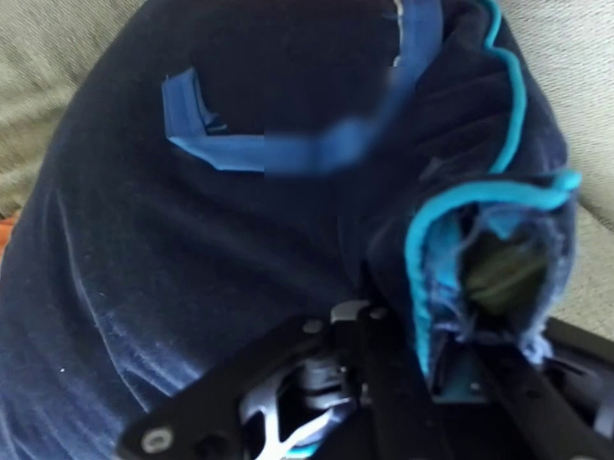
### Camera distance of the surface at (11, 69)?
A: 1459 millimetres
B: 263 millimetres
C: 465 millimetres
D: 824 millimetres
C

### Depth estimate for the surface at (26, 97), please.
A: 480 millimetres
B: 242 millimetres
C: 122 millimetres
A

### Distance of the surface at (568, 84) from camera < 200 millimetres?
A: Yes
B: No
B

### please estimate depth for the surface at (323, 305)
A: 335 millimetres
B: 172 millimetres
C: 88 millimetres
B

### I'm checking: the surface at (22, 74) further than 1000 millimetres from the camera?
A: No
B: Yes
A

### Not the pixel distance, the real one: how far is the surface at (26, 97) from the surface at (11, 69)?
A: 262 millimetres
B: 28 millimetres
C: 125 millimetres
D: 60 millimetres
B

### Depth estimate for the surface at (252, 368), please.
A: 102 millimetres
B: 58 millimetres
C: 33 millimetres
A

